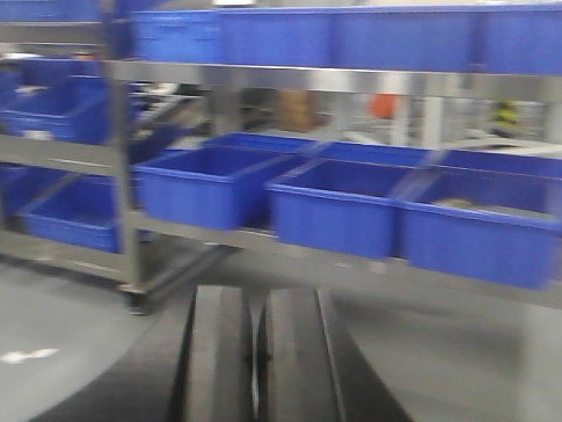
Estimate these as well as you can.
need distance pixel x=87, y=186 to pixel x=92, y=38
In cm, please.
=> About 72.6 cm.
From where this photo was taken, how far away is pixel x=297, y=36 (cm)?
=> About 158.0 cm.
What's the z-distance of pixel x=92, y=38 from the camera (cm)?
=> About 181.1 cm.
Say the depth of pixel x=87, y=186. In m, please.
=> About 2.340 m.
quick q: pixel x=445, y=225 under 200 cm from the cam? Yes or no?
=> Yes.
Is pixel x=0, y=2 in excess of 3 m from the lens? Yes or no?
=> No.
